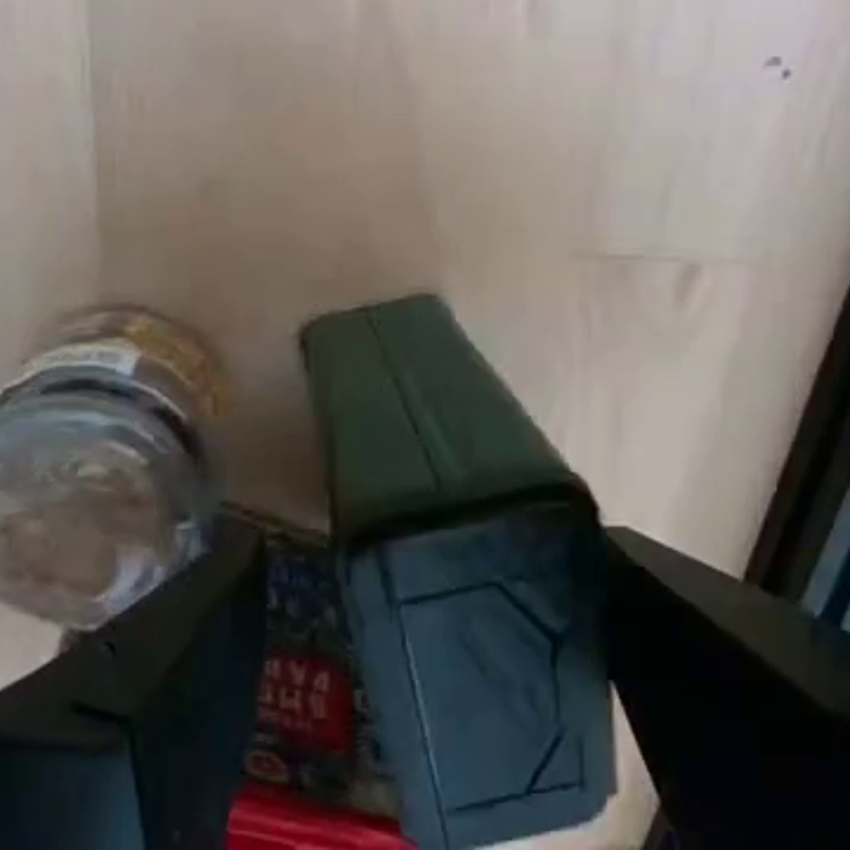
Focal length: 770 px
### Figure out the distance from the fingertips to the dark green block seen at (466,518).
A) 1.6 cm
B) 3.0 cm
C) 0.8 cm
B

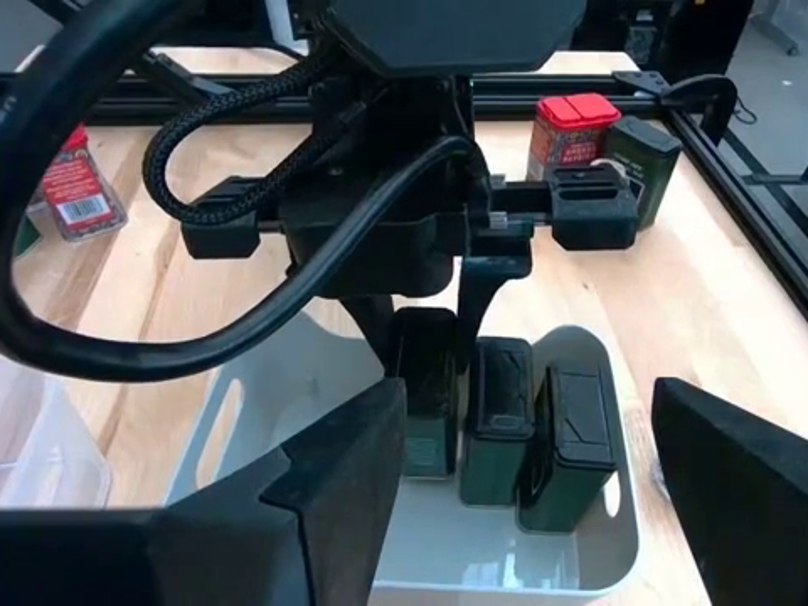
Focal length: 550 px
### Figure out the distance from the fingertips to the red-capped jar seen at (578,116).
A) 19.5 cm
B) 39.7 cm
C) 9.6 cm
B

